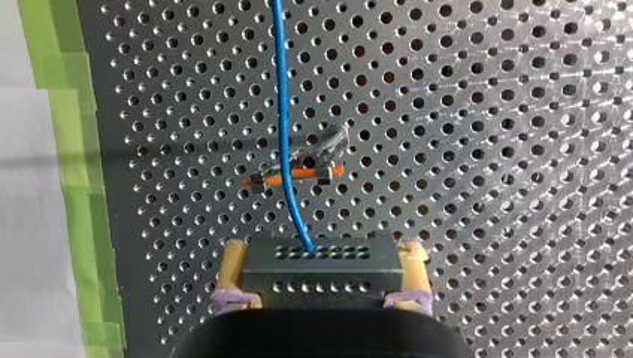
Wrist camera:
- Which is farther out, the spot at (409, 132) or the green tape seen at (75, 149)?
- The green tape seen at (75, 149)
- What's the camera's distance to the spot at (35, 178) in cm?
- 37.4 cm
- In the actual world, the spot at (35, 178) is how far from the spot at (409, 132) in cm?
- 30.7 cm
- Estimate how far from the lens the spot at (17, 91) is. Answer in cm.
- 36.0 cm
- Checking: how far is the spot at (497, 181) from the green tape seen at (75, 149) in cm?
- 32.4 cm
